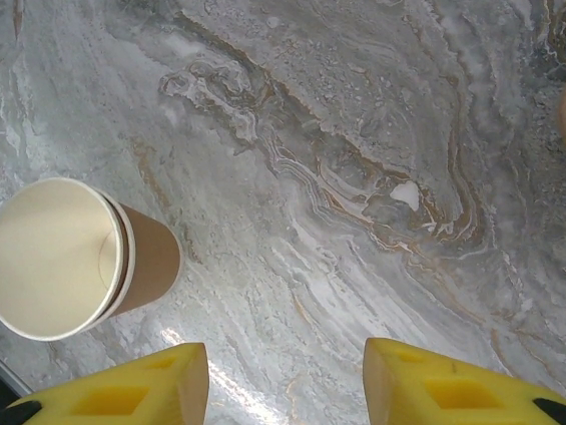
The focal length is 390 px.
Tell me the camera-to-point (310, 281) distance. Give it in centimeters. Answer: 28.5
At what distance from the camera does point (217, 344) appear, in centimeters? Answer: 29.3
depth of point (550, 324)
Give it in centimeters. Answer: 25.0
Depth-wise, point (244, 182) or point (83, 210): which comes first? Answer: point (83, 210)
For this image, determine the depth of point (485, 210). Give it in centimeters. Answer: 26.8
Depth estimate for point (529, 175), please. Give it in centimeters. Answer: 26.5
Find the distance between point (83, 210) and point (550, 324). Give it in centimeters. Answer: 31.2
